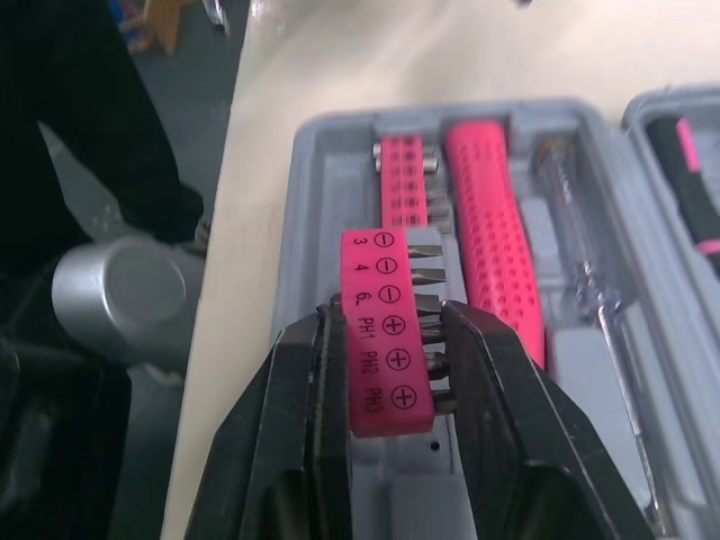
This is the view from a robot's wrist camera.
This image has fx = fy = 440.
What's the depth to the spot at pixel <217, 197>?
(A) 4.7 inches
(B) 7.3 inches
B

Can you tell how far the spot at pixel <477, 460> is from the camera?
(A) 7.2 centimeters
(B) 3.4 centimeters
A

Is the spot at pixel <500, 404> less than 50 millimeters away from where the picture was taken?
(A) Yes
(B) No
B

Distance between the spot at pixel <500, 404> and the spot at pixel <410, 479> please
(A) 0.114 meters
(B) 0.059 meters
B

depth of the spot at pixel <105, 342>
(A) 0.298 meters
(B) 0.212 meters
A

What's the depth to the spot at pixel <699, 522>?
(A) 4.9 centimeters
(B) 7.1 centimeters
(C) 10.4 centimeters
C

